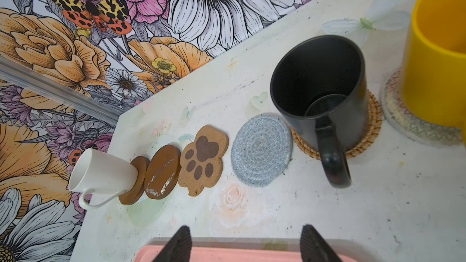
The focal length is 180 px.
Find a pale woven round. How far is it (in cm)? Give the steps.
Position in the image: (262, 144)
Opposite edges: (254, 186), (268, 115)
Size in the image = √((268 - 254)² + (186 - 115)²) = 72 px
Actual size ≈ 10.5 cm
Depth = focal length × actual size / size in the image = 180 × 10.5 / 72 = 26.2 cm
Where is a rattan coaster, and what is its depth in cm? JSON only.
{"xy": [374, 107], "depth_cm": 21.4}
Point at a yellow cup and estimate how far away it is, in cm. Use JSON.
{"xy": [456, 87], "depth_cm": 12.4}
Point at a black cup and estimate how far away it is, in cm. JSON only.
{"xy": [318, 81], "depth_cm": 21.5}
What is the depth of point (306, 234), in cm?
8.5
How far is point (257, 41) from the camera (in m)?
0.39
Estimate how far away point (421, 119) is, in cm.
18.7
